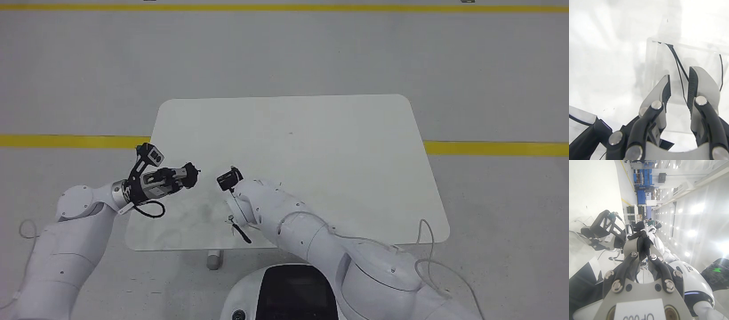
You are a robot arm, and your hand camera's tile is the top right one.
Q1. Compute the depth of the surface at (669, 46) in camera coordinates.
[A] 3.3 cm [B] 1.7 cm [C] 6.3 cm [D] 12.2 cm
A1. D

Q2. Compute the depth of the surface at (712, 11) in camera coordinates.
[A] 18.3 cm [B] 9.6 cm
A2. B

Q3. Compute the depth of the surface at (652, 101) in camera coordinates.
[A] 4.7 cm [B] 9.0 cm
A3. B

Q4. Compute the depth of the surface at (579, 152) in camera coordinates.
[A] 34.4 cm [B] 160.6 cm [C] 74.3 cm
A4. C

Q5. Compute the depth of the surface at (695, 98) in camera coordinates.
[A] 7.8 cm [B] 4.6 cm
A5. A

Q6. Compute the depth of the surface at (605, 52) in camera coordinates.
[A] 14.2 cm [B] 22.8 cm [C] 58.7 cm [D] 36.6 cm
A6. A

